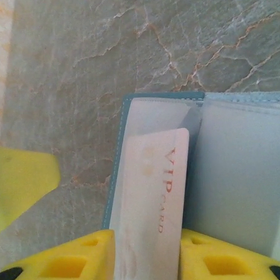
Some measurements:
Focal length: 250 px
The remaining forward travel before the fingers are even with the card @ (150,188) is 0.3 in.
To point right at the card @ (150,188), I need to shift 0.1 in right and 0.7 in up.
